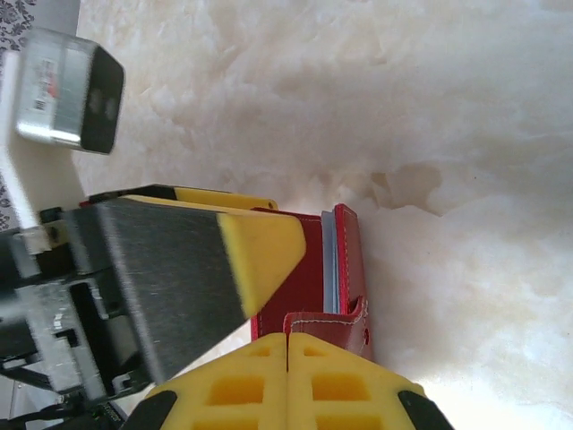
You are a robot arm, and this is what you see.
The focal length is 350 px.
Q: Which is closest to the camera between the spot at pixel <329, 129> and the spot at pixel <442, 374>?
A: The spot at pixel <442, 374>.
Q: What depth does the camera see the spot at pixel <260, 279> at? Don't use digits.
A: Eleven centimetres.
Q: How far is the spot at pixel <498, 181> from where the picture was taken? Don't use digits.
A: Seventeen centimetres.
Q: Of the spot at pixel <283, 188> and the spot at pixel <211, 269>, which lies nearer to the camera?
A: The spot at pixel <211, 269>.
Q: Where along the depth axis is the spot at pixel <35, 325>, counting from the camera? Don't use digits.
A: Eleven centimetres.
